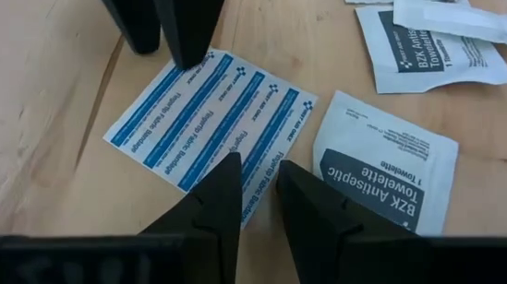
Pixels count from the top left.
(1) how much the gripper must go left-right, up-down and front-back for touching the blue-striped strip at (211, 118)? Use centimeters. Round it.
Solution: left: 2, up: 1, forward: 2
(2) left/right distance from the fingertips to the packet at (389, 169)
Use centimeters. Round it.
Solution: right: 5
